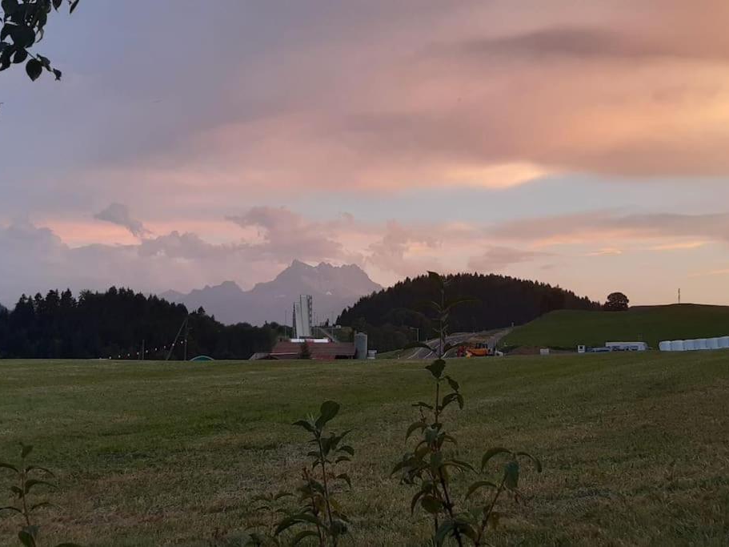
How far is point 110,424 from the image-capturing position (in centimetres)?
1835

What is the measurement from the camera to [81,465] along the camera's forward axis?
43.8ft

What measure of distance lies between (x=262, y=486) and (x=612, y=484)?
15.0ft

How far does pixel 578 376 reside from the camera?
23.7m

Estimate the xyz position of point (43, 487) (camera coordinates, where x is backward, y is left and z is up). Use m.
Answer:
(-11.89, 4.95, -3.30)

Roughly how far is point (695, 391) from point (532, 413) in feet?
11.3

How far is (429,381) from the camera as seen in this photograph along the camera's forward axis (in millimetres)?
25867

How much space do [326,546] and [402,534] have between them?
2.19 ft

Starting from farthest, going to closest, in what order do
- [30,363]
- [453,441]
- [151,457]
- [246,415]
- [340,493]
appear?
[30,363] > [246,415] > [151,457] > [340,493] > [453,441]

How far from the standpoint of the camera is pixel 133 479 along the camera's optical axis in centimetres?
1172

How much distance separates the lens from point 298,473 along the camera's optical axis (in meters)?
10.7

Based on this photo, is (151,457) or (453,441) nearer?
(453,441)

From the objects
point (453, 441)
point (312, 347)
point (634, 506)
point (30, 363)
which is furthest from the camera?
point (312, 347)

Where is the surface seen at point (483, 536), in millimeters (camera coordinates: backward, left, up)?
(-5719, -887, -1958)

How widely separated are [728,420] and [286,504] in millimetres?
6780

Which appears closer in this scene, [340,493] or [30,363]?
[340,493]

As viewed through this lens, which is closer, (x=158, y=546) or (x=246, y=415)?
(x=158, y=546)

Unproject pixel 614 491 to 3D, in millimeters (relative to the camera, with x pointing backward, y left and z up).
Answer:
(-7312, -2375, -2071)

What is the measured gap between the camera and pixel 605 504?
6695 millimetres

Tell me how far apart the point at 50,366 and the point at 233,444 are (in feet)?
88.6

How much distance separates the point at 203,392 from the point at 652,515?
2015 cm

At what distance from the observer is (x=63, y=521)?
8739 millimetres

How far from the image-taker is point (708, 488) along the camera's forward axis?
670cm
